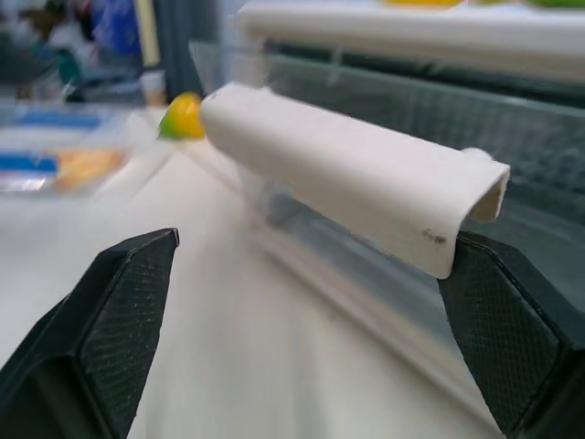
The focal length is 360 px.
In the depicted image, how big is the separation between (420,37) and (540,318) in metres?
0.117

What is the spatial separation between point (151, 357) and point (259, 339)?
0.572 feet

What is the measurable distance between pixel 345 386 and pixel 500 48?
0.611 ft

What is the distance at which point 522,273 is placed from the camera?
6.7 cm

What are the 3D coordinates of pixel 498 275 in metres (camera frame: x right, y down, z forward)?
(0.041, 0.011, 0.069)

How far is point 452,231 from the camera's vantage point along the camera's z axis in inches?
3.26

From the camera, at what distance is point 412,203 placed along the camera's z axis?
0.090m

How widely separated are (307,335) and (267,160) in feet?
0.484

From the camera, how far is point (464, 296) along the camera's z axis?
8.0 centimetres

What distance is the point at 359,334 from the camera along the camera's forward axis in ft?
0.806

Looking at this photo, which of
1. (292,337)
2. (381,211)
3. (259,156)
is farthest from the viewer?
(292,337)

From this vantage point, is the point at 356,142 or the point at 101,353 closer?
the point at 101,353

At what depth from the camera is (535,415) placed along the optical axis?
0.061 m

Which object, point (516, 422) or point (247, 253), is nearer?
point (516, 422)

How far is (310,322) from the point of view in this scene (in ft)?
0.844

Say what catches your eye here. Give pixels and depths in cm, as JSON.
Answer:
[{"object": "handle", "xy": [356, 183], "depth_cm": 10.6}]

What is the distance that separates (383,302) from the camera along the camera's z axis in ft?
0.728

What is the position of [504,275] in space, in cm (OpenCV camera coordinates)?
(4.2, 1.1, 6.8)
